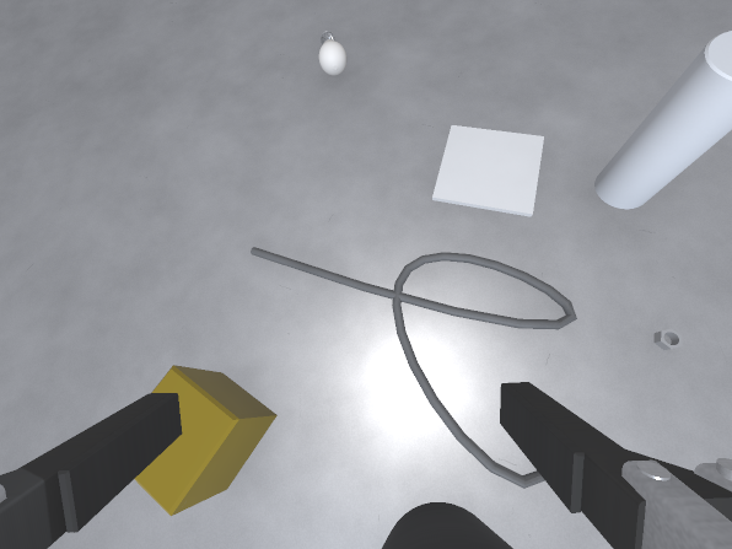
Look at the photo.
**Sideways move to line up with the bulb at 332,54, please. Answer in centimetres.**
For the bulb at 332,54: 1.9 cm to the left.

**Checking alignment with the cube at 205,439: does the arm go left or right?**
Looks like left.

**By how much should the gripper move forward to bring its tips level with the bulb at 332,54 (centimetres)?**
The bulb at 332,54 is 16.2 cm ahead.

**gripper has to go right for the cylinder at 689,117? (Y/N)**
Y

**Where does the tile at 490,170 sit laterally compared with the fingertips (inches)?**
Should be 3.6 in to the right.

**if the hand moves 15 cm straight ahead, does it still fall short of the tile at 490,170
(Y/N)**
N

